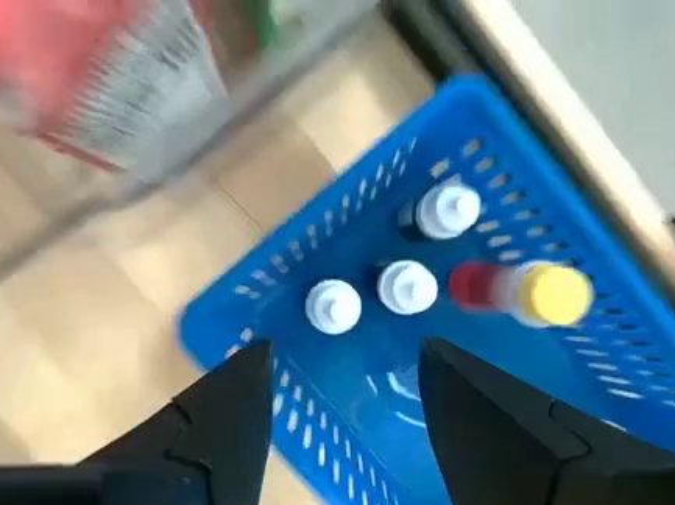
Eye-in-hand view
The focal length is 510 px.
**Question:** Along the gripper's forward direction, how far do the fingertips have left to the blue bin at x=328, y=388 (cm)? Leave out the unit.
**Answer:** 7.4

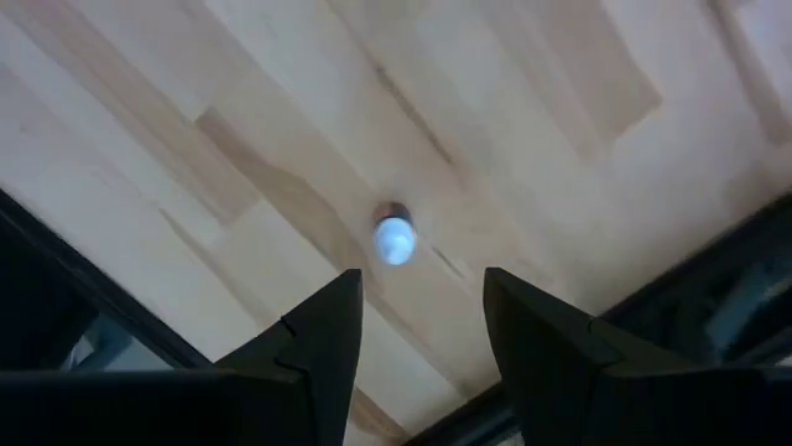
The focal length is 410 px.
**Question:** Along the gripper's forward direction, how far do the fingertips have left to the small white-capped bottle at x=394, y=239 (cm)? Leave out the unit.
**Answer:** 6.8

